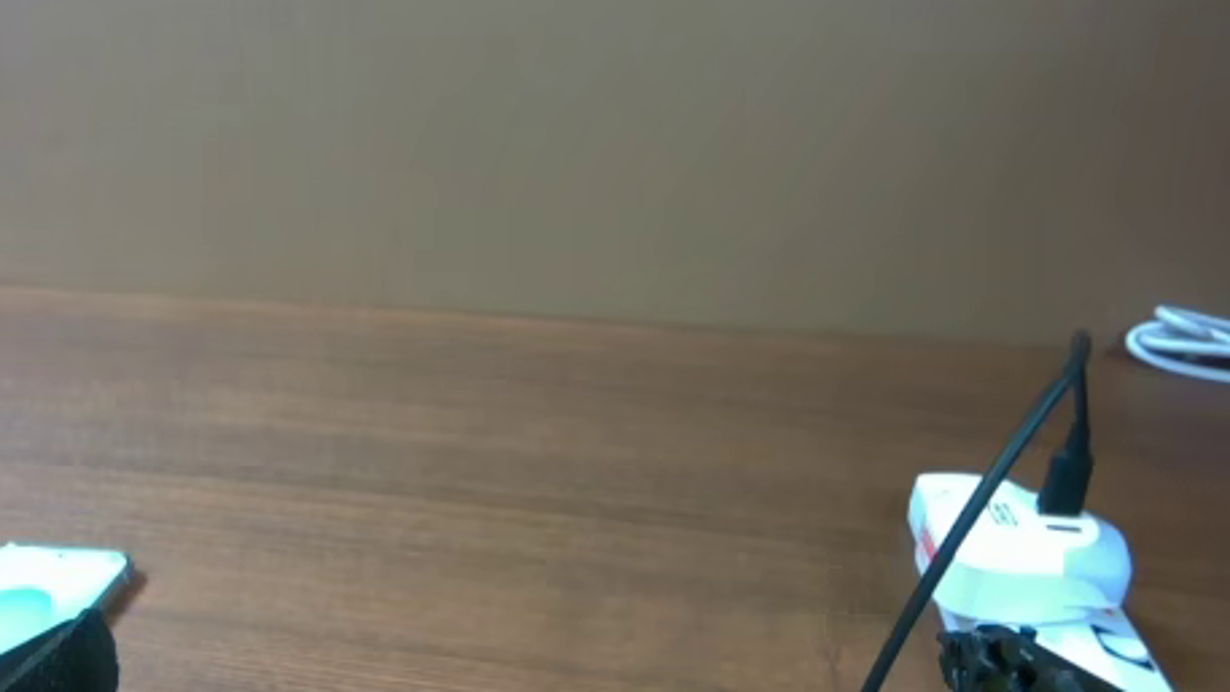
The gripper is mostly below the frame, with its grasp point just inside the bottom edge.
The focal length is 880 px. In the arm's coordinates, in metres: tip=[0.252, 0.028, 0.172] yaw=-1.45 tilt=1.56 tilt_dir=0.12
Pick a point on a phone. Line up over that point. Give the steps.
Phone: pixel (28, 588)
Going straight down, the gripper lands: below the image
Offset right in the image ~ -0.216 m
Offset up in the image ~ 0.215 m
Image right, in the arm's axes = (cos(yaw), sin(yaw)) = (cos(-1.45), sin(-1.45)) = (0.121, -0.993)
Image up, in the arm's axes = (-sin(yaw), cos(yaw)) = (0.993, 0.121)
Move = offset right * image right + offset up * image up = -0.216 * (0.121, -0.993) + 0.215 * (0.993, 0.121) = (0.187, 0.241) m
Goal = tip + move = (0.252, 0.028) + (0.187, 0.241) = (0.439, 0.269) m
Distance to move = sqrt(0.187**2 + 0.241**2) = 0.305 m
Already lined up (within 0.02 m)? 0.305 >= 0.02, so no
